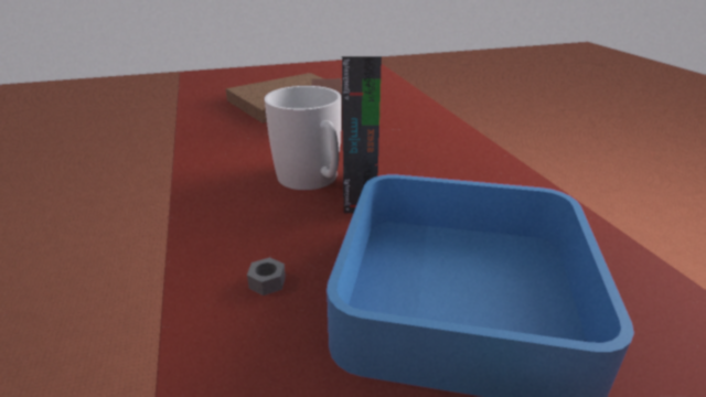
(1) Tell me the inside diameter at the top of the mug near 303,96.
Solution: 91 mm
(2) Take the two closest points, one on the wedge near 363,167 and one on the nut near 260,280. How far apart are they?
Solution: 132 mm
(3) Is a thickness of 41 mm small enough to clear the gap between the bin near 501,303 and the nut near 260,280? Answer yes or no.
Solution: yes
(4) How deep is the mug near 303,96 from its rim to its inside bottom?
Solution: 111 mm
